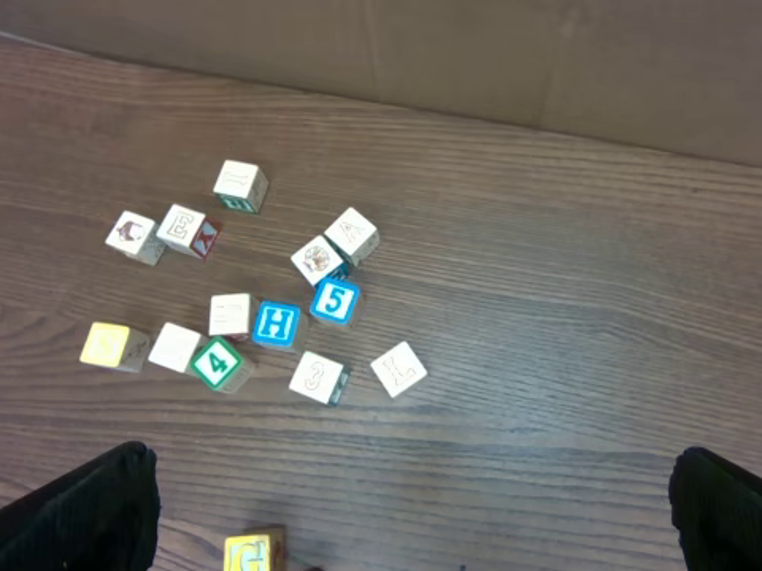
A grasp on the pale cube at column 323, row 375 requires a jaw opening of about 3.5 cm.
Measured in 3D, the distance from the yellow block at column 107, row 335 to the pale cube at column 323, row 375 is 16.7 cm.
The white cube at column 400, row 371 is roughly 2.9 cm across.
